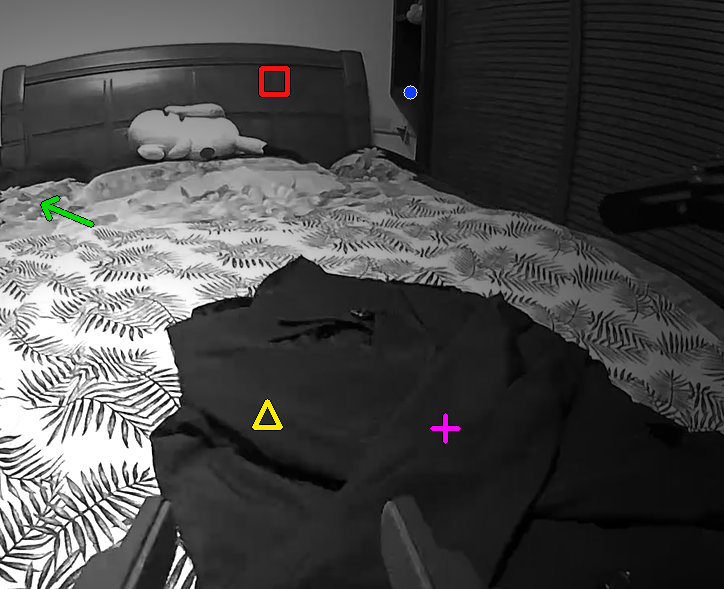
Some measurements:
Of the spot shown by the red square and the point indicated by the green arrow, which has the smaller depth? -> the point indicated by the green arrow
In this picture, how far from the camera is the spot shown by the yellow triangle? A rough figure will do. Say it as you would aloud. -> one foot
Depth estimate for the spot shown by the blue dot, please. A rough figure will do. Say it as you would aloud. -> seven feet
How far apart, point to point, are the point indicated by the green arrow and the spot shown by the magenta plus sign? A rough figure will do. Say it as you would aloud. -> four feet
